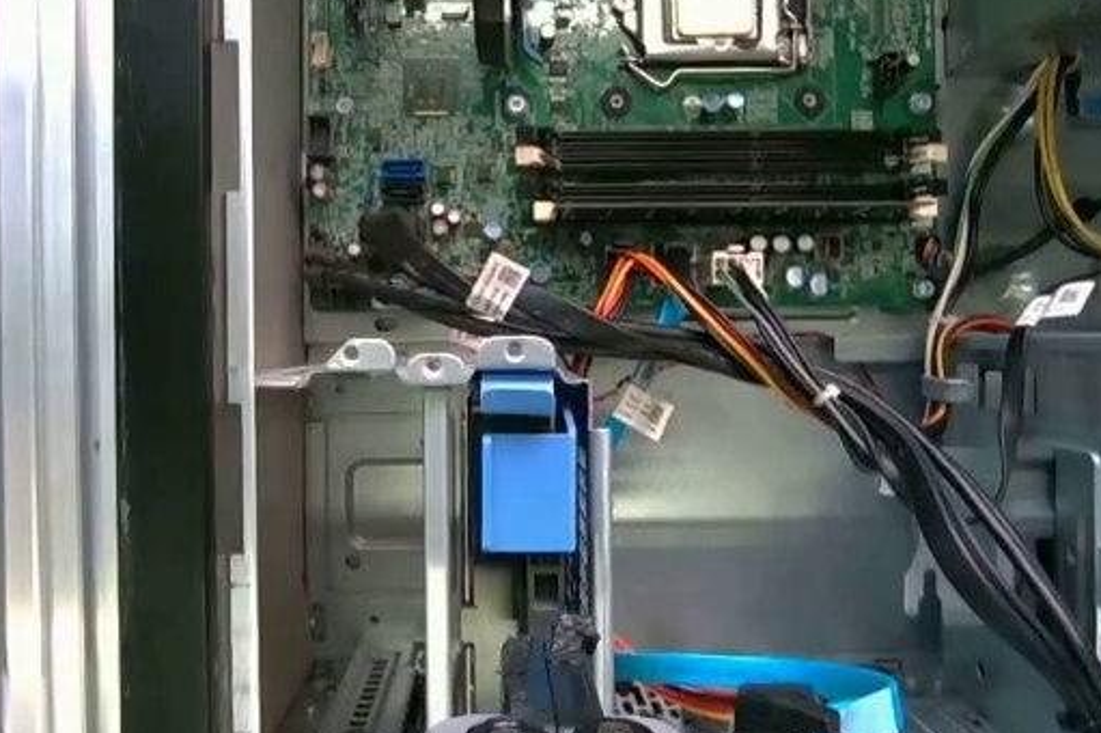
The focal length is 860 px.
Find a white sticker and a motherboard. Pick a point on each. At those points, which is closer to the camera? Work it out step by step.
White sticker: pixel (496, 292), depth ≈ 26.0 cm
Motherboard: pixel (606, 33), depth ≈ 33.1 cm
Compare the depths: 26.0 < 33.1
Answer: white sticker
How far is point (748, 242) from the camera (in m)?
0.325
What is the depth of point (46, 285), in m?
0.347
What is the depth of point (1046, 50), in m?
0.311
